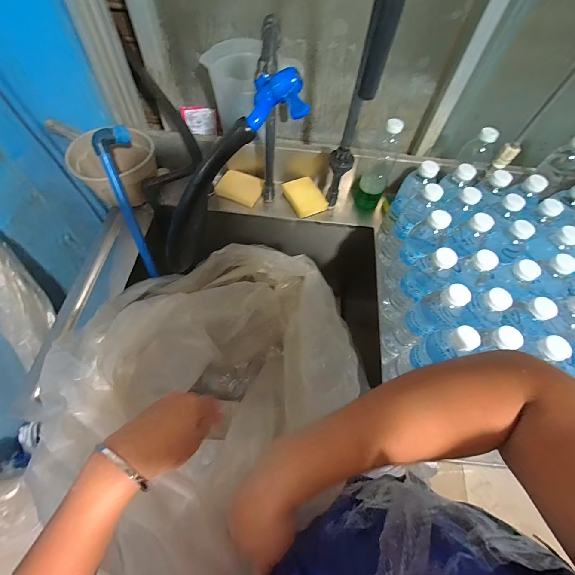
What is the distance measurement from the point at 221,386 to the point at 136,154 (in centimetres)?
58.4

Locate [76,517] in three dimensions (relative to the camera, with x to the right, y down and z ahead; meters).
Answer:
(-0.164, 0.179, 0.239)

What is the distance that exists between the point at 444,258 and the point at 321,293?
0.213 m

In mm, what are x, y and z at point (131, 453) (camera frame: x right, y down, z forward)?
(-129, 136, 253)

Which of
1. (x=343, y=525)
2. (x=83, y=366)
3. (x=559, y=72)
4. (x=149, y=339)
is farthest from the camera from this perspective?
(x=559, y=72)

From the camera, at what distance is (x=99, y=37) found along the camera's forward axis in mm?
635

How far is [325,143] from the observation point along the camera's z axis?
0.810 meters

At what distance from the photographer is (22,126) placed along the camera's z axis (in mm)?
644

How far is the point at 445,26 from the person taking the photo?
591mm

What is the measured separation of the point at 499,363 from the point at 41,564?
0.390m

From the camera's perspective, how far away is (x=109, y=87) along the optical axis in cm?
68.5

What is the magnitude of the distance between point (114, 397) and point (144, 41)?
74.3cm

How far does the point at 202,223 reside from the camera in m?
0.643

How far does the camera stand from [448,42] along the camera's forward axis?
1.992 feet

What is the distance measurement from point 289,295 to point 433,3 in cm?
60.6

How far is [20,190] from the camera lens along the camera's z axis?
669 millimetres

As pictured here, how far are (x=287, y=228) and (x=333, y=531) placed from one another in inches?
23.78

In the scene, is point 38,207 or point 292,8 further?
point 38,207

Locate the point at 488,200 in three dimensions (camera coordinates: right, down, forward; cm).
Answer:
(37.9, -16.3, 57.7)

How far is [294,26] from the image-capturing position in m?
0.630

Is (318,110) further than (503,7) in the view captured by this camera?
Yes

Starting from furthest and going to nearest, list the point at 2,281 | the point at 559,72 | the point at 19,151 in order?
1. the point at 19,151
2. the point at 2,281
3. the point at 559,72

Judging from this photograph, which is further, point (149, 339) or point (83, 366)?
point (149, 339)
